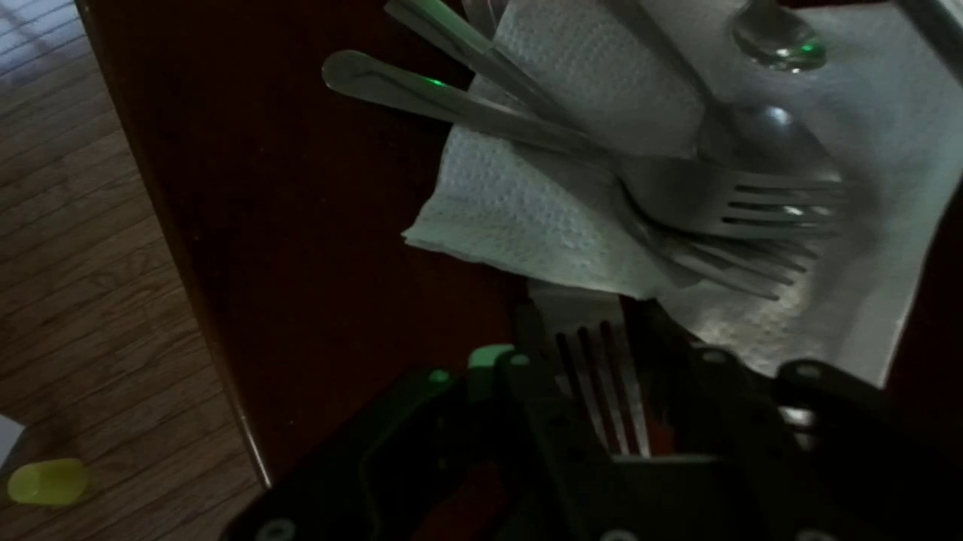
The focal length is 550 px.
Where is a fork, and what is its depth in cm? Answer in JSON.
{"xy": [710, 200], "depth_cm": 17.1}
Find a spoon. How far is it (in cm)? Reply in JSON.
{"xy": [777, 40], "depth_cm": 18.3}
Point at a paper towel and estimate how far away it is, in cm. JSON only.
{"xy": [516, 215], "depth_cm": 18.2}
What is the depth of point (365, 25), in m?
0.225
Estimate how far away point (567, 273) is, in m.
0.173
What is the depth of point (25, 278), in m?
1.097
